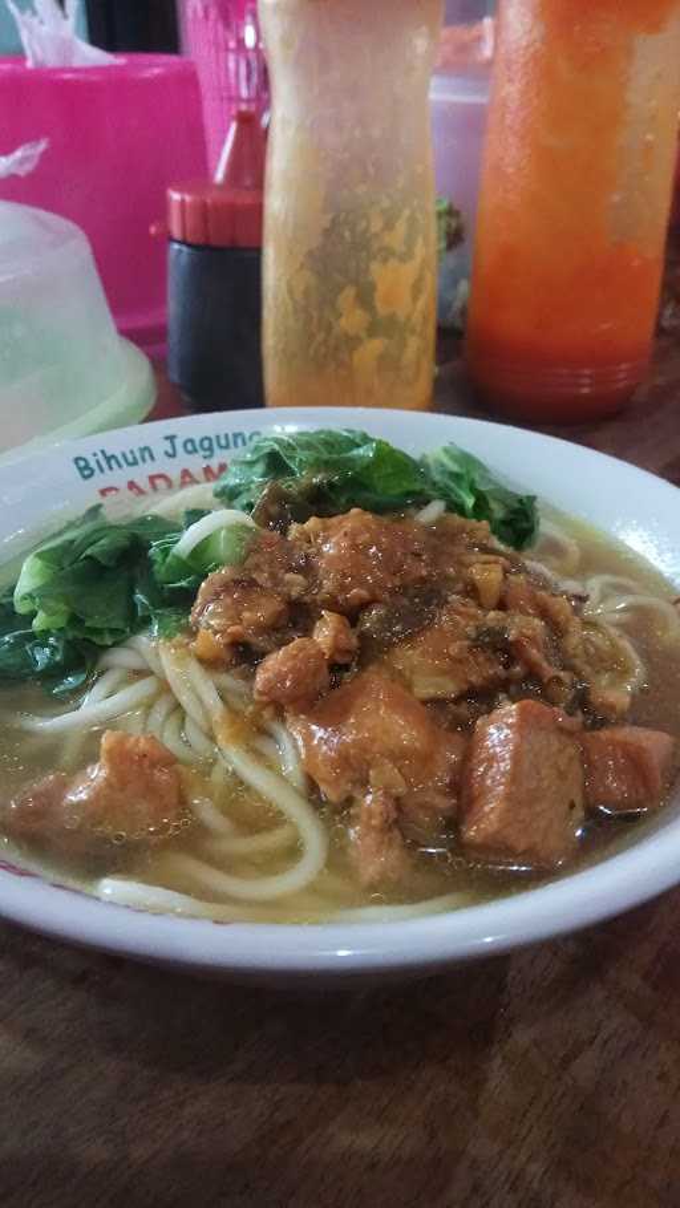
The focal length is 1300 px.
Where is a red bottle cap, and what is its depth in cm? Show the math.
Pixel: (225, 193)
Endpoints: (198, 246), (260, 122)
Size in pixels = sqrt((260 - 198)^2 + (246 - 122)^2) = 139 px
Physical size: about 5.3 cm
Depth = focal length * physical size / size in pixels = 1300 * 5.3 / 139 = 49.6 cm
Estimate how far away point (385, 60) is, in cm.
44.0
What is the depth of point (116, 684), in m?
0.370
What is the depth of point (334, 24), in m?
0.433
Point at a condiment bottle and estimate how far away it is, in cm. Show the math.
Pixel: (218, 278)
Endpoints: (207, 410), (239, 110)
Size in pixels = sqrt((239 - 207)^2 + (410 - 110)^2) = 302 px
Physical size: about 11.9 cm
Depth = focal length * physical size / size in pixels = 1300 * 11.9 / 302 = 51.2 cm
